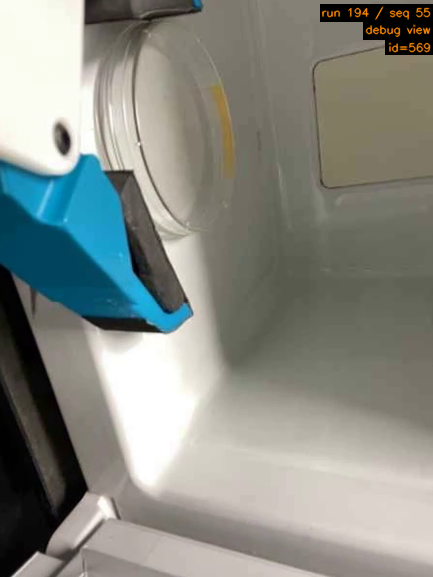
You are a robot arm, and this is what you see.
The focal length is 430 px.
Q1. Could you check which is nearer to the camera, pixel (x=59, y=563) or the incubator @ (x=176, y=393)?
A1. pixel (x=59, y=563)

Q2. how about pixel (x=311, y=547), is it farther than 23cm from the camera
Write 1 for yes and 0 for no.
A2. 0

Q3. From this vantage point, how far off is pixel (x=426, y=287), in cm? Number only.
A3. 37.6

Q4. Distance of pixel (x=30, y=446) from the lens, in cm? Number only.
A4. 21.1

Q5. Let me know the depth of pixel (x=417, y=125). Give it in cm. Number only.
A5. 35.6

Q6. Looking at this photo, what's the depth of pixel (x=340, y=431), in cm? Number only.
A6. 22.1

